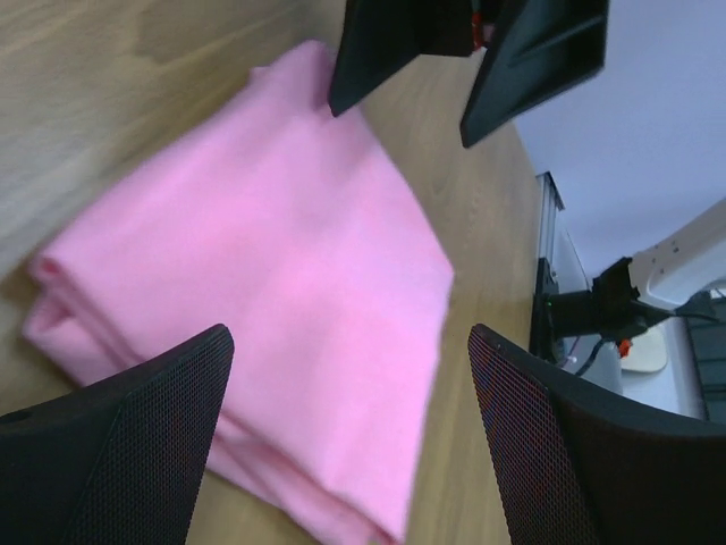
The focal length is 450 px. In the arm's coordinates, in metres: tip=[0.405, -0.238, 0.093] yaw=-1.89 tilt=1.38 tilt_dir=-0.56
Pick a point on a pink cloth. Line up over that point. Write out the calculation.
Pink cloth: pixel (276, 226)
Spot straight below the gripper: (242, 350)
Gap right in the image ~ 0.010 m
Gap up in the image ~ 0.061 m
Image right, in the arm's axes = (cos(yaw), sin(yaw)) = (cos(-1.89), sin(-1.89)) = (-0.314, -0.949)
Image up, in the arm's axes = (-sin(yaw), cos(yaw)) = (0.949, -0.314)
Move = gap right * image right + gap up * image up = 0.010 * (-0.314, -0.949) + 0.061 * (0.949, -0.314) = (0.055, -0.029) m
Target = tip + move = (0.405, -0.238) + (0.055, -0.029) = (0.460, -0.267) m
Length of the move = sqrt(0.055**2 + (-0.029)**2) = 0.062 m
Lined up before the move (within 0.02 m)? 0.062 >= 0.02, so no
